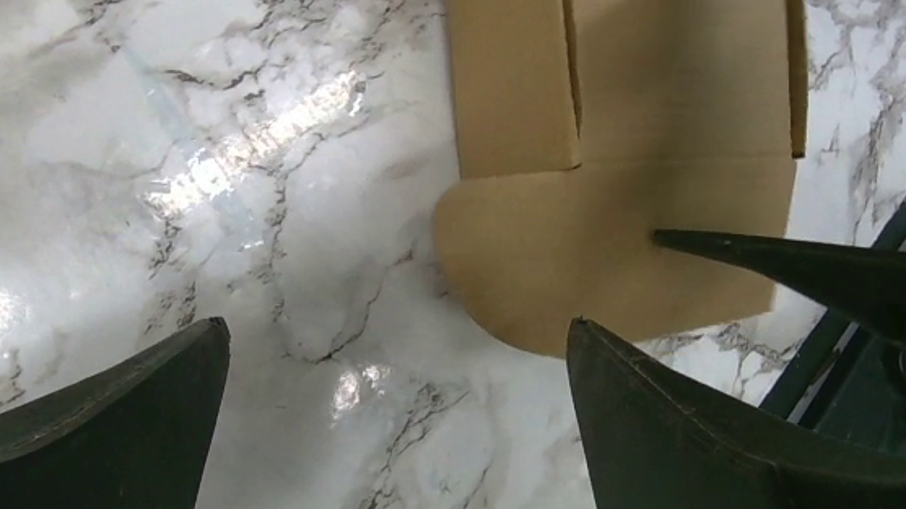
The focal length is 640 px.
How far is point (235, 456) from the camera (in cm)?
18.4
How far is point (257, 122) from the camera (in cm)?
20.0
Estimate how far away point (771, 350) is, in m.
0.30
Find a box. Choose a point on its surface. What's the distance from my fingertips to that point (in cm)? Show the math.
Where the fingertips would meet: at (395, 335), depth ≈ 14.9 cm
Box: at (630, 67), depth ≈ 19.0 cm
Forward = object depth - fingertip depth = 19.0 - 14.9 = 4.1 cm
Right of the fingertips ≈ 6.9 cm
Down from the fingertips ≈ -7.5 cm
Total distance = √(forward² + right² + down²) = √(4.1² + 6.9² + (-7.5)²) = 11.0 cm
